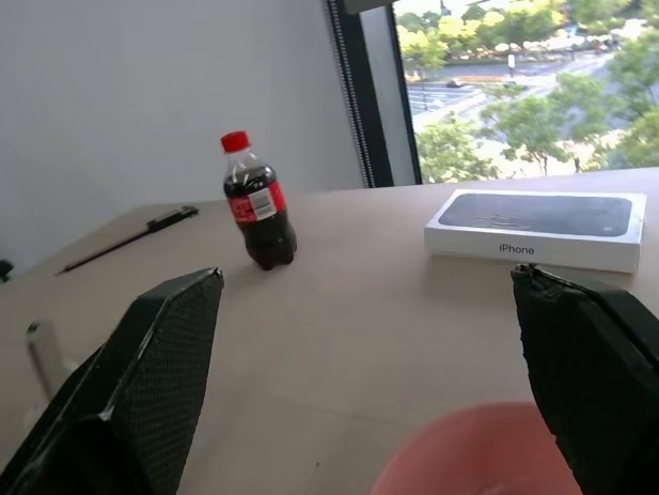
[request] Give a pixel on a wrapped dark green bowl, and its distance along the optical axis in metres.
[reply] I don't see any wrapped dark green bowl in this image.
[request] Quick one: depth of the bowl @ (491, 463)? Reply in plain English.
[reply] Close to 0.199 m.
